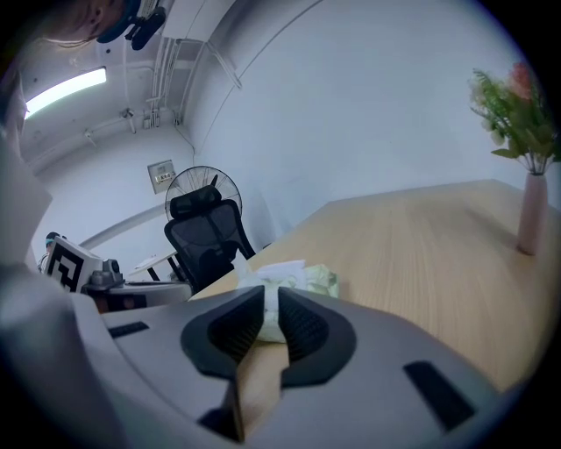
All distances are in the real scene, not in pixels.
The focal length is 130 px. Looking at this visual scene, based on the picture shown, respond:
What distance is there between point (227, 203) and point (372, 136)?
98.7 centimetres

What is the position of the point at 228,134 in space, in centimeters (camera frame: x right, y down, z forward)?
(-52.3, -100.9, 128.8)

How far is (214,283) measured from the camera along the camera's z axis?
34.5cm

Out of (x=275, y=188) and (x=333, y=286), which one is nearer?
(x=333, y=286)

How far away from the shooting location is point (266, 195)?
126.6 centimetres

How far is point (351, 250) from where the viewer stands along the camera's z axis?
279mm

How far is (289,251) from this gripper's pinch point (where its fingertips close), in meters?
0.292

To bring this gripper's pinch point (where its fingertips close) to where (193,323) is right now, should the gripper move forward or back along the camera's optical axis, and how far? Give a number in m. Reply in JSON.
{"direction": "back", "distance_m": 0.055}

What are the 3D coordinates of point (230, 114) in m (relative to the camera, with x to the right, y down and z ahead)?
(-0.462, -1.161, 1.131)

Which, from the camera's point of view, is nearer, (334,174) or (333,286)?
(333,286)

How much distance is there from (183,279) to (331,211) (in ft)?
7.115

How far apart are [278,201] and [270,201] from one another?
4.06 inches

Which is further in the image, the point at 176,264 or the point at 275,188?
the point at 176,264

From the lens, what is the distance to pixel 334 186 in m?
0.784

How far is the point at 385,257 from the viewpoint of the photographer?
21.0 centimetres

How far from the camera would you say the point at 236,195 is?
1.152 meters

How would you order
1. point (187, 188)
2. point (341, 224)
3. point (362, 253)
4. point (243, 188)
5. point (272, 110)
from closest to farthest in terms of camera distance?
point (362, 253) → point (341, 224) → point (272, 110) → point (187, 188) → point (243, 188)

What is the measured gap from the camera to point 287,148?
89.9cm

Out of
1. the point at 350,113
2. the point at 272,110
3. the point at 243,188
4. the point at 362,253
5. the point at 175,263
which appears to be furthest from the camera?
the point at 175,263

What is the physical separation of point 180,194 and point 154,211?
1368 millimetres

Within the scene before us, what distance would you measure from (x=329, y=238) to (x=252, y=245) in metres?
1.604

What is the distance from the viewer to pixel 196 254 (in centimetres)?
76.7

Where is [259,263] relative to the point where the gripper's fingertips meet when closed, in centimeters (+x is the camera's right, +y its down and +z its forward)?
(-4.0, 6.6, 27.7)

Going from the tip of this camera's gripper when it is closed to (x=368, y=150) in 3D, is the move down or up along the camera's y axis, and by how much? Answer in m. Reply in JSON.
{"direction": "up", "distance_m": 0.441}

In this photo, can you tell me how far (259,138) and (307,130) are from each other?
469 millimetres

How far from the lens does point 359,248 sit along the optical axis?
10.70 inches

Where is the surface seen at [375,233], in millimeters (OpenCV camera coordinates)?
(264, 26, 296)
